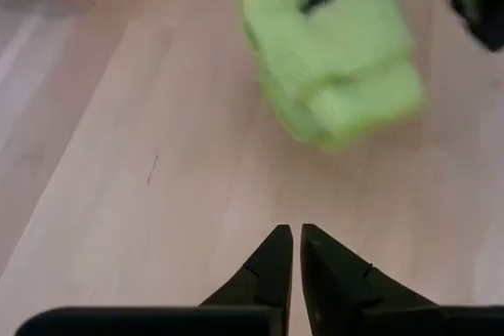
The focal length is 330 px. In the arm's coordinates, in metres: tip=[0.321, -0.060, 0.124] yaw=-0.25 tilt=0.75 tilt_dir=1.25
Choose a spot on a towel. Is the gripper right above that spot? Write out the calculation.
Towel: pixel (335, 67)
Where the gripper would land: (265, 289)
Offset right in the picture ≈ 0.027 m
Offset up in the picture ≈ 0.093 m
Picture right, in the arm's axes = (cos(yaw), sin(yaw)) = (cos(-0.25), sin(-0.25)) = (0.969, -0.247)
Picture up, in the arm's axes = (-sin(yaw), cos(yaw)) = (0.247, 0.969)
Move = offset right × picture right + offset up × picture up = 0.027 × (0.969, -0.247) + 0.093 × (0.247, 0.969) = (0.049, 0.083) m
Goal = tip + move = (0.321, -0.060) + (0.049, 0.083) = (0.370, 0.023) m
Distance to move = √(0.049² + 0.083²) = 0.096 m
Lined up (within 0.02 m)? 0.096 ≥ 0.02, so no
